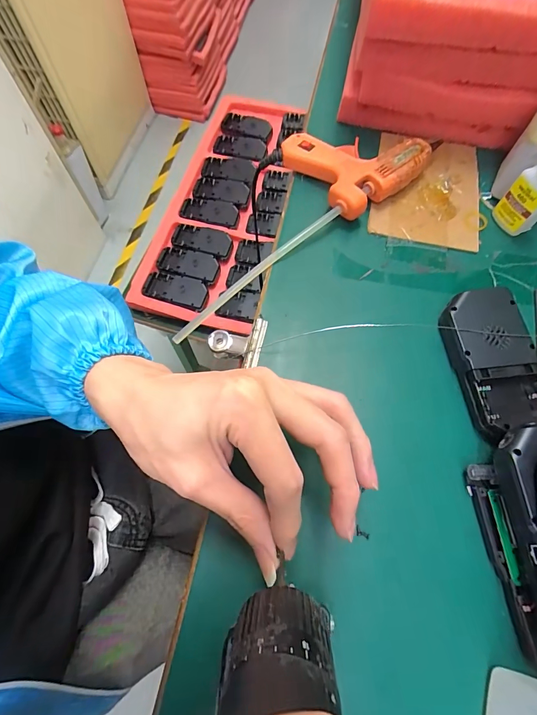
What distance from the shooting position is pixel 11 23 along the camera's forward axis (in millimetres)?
869

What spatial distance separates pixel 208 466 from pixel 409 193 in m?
0.322

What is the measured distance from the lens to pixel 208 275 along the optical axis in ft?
2.111

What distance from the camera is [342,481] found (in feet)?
0.595

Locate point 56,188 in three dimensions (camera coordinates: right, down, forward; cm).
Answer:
(-58.4, -46.4, 99.0)

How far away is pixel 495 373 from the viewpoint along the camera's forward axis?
0.870ft

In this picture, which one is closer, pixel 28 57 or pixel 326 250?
pixel 326 250

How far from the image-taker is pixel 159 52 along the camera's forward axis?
129.8 centimetres

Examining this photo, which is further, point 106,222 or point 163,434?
point 106,222

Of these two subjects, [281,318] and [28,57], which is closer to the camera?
[281,318]

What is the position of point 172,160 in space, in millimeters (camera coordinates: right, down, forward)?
(-392, -799, 1463)

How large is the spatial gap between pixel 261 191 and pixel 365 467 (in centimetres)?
67.2

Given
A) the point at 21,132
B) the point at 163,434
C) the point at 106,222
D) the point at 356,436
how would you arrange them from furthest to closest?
the point at 106,222
the point at 21,132
the point at 356,436
the point at 163,434

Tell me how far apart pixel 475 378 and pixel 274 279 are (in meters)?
0.178

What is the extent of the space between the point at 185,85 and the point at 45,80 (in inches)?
21.88

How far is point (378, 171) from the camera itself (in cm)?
32.7

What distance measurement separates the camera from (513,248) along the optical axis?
0.334 meters

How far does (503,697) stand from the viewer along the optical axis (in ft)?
0.640

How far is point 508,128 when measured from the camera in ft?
1.201

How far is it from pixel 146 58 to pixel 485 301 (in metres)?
1.641

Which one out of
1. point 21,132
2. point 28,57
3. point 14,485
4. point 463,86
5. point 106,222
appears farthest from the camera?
point 106,222

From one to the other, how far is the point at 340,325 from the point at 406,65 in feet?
0.843

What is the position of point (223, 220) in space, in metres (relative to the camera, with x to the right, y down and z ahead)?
(-0.087, -0.267, 0.700)
